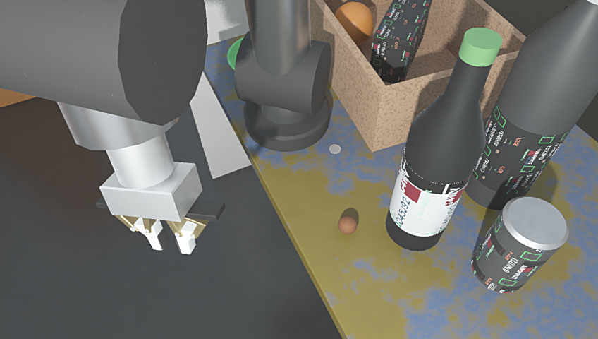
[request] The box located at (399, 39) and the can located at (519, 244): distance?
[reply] 388 millimeters
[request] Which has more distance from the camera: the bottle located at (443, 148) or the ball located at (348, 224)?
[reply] the ball
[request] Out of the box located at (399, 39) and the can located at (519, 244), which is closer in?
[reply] the can
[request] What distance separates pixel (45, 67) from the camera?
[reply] 254 millimeters
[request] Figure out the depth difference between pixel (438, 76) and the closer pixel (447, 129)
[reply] 192 millimeters
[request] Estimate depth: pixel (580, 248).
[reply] 560 millimeters
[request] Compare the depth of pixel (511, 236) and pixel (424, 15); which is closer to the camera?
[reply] pixel (511, 236)
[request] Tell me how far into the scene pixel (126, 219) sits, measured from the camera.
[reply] 396 millimeters
